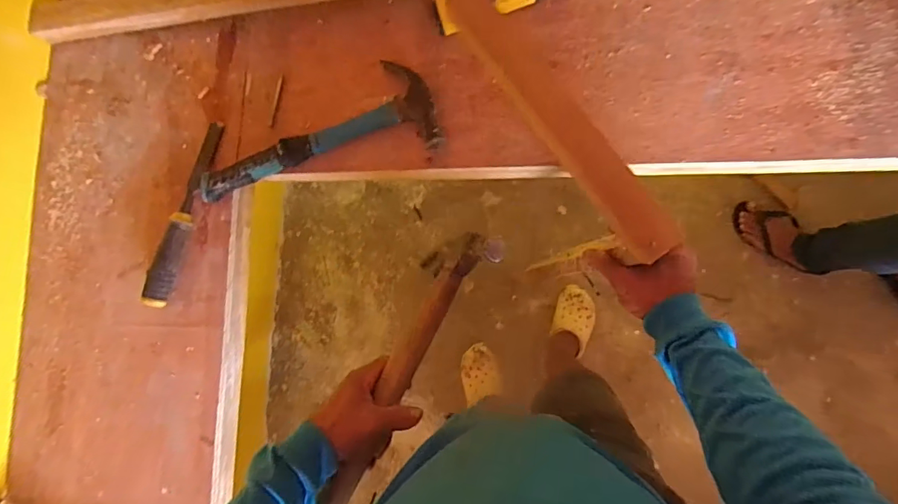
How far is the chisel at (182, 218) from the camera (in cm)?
59.9
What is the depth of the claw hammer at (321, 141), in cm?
58.7
